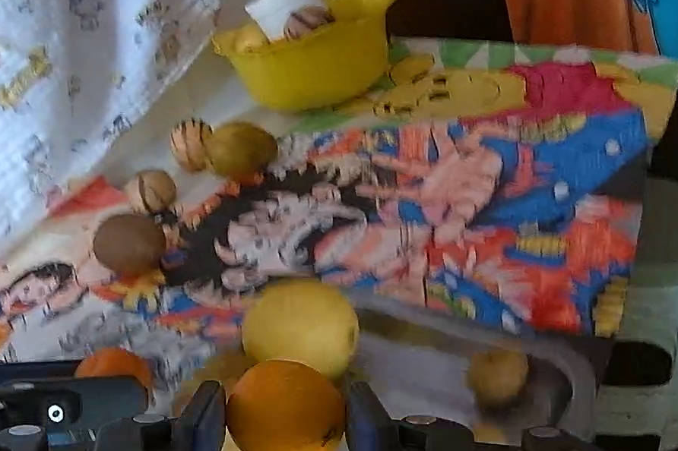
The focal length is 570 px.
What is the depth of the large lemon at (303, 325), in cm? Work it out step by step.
Real span ≈ 6.1 cm
Edges: (244, 311), (358, 338)
Apparent span = √((358 − 244)² + (338 − 311)²) = 117 px
Distance = focal length × real span / apparent span = 570 × 6.1 / 117 = 29.7 cm
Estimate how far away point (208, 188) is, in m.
0.55
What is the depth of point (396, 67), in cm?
65.2
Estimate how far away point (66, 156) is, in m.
0.54
